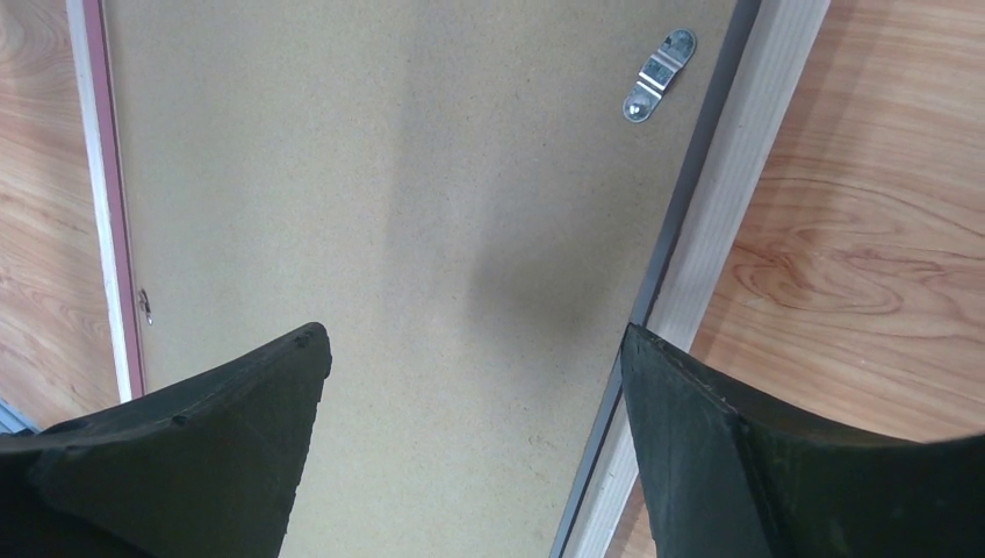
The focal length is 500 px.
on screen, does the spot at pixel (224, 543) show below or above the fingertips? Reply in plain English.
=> In the picture, the spot at pixel (224, 543) is below the fingertips.
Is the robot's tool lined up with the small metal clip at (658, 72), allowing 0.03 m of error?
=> No
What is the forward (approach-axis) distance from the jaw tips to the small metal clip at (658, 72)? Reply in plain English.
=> The small metal clip at (658, 72): 0.059 m.
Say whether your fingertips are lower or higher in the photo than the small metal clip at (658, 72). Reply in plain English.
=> The fingertips are lower in the photo.
